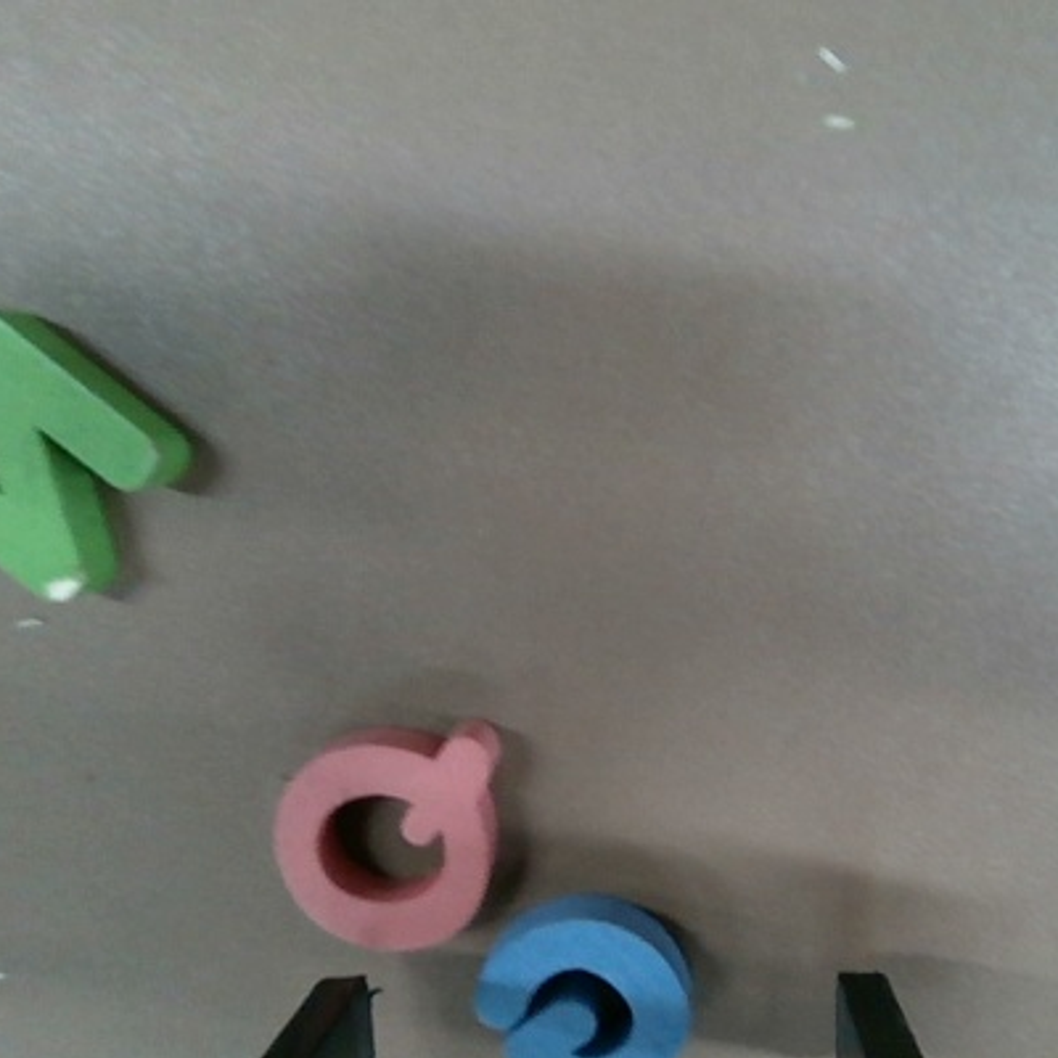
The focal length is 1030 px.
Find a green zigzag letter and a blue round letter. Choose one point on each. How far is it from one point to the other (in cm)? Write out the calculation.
Green zigzag letter: pixel (25, 482), depth ≈ 14.0 cm
Blue round letter: pixel (585, 990), depth ≈ 15.5 cm
Difference across the image ≈ 10.7 cm
Depth difference = 15.5 − 14.0 = 1.5 cm
Total distance = √(difference across the image² + depth difference²) = √(10.7² + 1.5²) = 10.8 cm
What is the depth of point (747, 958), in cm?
15.8
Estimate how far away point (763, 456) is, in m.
0.139
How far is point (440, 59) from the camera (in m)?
0.129
